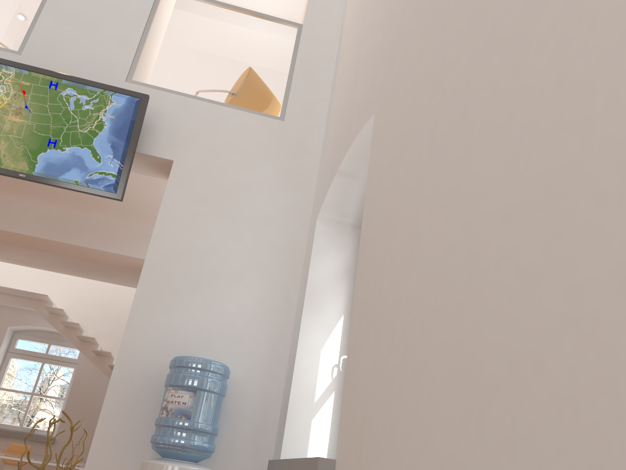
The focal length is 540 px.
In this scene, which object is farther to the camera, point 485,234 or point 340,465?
point 340,465

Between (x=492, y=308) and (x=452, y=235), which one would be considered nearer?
(x=492, y=308)

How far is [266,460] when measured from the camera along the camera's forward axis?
3.49 metres

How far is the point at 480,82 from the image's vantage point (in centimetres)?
145

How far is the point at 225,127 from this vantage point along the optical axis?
4376mm

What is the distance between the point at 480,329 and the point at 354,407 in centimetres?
92

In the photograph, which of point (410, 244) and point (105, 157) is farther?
point (105, 157)

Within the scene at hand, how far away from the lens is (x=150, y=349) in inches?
142

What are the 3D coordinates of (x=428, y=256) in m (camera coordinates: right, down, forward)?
(0.33, 0.06, 1.55)

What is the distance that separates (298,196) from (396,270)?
99.7 inches

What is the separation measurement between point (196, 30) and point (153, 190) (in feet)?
5.53

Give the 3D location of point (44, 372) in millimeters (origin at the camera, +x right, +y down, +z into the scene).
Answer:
(-5498, 2815, 11119)

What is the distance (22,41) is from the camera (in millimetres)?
4286

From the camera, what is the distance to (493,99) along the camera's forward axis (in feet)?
4.42

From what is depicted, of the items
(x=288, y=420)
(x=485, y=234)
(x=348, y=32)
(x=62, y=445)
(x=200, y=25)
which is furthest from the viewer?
(x=62, y=445)

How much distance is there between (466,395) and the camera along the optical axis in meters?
1.15

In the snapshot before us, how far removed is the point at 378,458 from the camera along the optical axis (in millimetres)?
1598

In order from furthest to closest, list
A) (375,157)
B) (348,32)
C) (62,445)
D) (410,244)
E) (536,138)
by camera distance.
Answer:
1. (62,445)
2. (348,32)
3. (375,157)
4. (410,244)
5. (536,138)

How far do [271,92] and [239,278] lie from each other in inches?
66.9

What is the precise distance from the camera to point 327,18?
507cm

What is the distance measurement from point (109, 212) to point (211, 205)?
8.74ft

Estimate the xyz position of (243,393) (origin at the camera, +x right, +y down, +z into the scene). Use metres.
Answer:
(-0.47, 1.06, 3.62)

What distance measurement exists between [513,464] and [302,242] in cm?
324
